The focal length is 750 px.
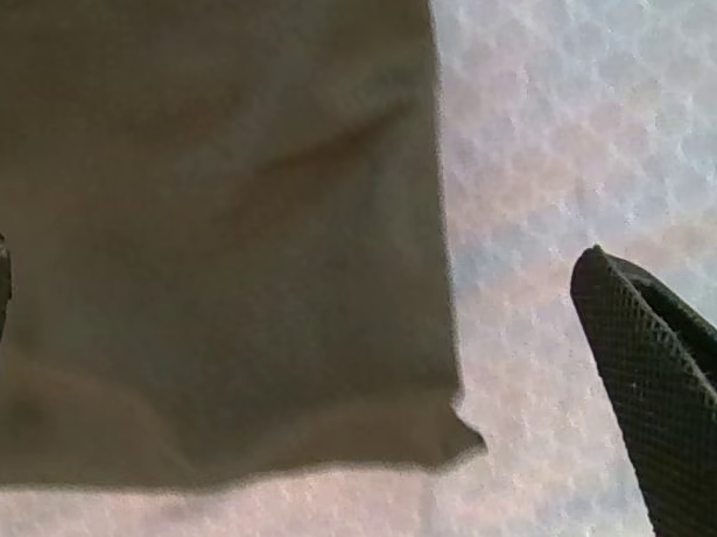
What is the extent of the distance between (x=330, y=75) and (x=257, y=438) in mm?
84

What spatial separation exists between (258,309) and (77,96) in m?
0.058

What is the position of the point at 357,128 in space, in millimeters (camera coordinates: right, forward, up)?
(-1, 146, 27)

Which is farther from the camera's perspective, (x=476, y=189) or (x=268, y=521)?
(x=268, y=521)

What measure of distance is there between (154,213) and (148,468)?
6.5 cm

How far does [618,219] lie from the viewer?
0.160 m

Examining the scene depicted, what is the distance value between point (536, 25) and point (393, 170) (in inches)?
1.45

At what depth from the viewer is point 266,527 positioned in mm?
201

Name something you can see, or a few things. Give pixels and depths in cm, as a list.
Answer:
- garment [68, 129]: 14.4 cm

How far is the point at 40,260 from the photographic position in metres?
0.155

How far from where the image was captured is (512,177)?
0.508ft

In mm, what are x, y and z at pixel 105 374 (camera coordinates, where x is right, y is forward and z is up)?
(-58, 165, -24)

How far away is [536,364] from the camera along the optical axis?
174 mm

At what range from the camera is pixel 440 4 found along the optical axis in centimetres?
13.9

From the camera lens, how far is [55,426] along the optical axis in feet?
0.565

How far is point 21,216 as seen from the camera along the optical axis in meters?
0.148

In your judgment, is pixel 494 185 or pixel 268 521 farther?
pixel 268 521
